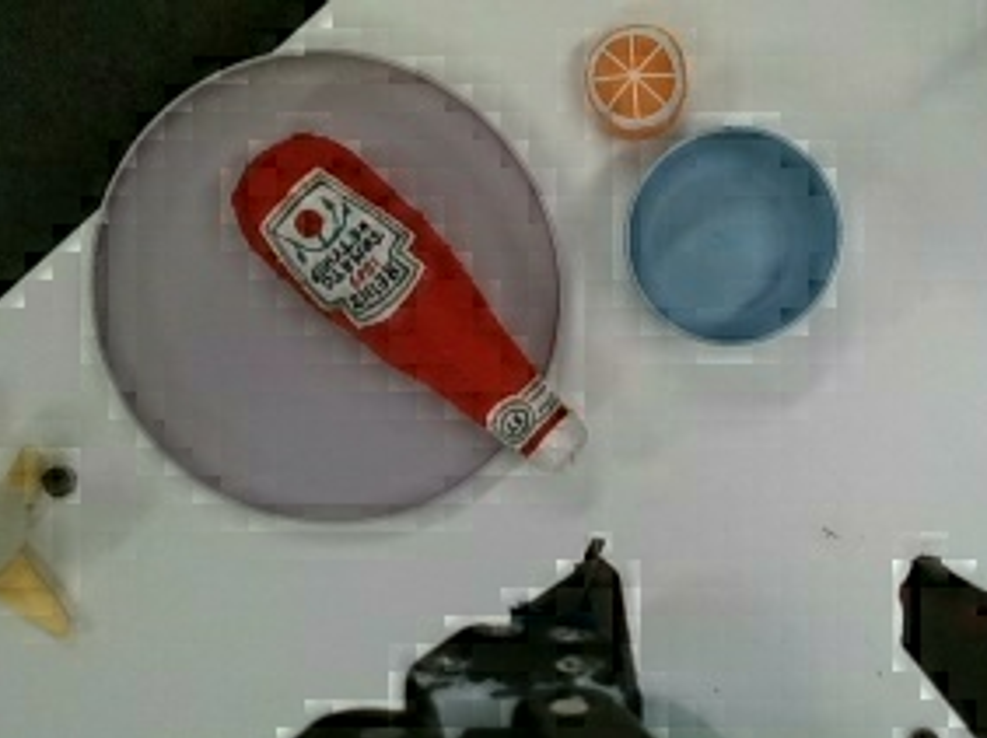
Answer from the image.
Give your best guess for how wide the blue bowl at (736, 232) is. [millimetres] About 108 millimetres
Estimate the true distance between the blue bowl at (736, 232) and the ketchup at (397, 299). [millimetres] About 185 millimetres
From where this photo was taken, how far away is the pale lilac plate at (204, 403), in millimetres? About 584 millimetres
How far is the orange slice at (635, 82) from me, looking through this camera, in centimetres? About 56.8 centimetres
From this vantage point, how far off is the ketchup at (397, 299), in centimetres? About 53.1 centimetres
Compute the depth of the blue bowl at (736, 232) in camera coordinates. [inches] About 22.7 inches
